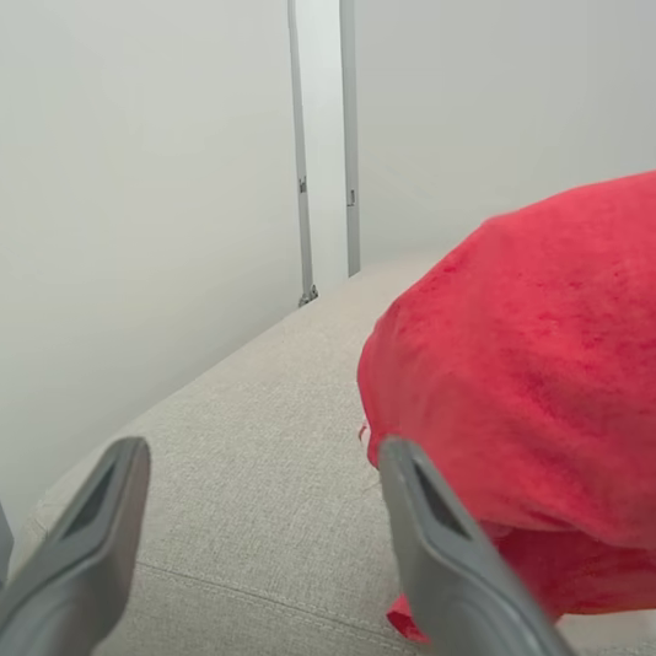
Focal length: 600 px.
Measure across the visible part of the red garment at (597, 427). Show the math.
Physical span: about 13.4 cm
Opposite edges: (571, 190), (618, 609)
Span in the image = sqrt((618 - 571)^2 + (609 - 190)^2) = 422 px
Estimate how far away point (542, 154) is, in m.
1.172
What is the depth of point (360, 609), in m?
0.352
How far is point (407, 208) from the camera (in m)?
1.363
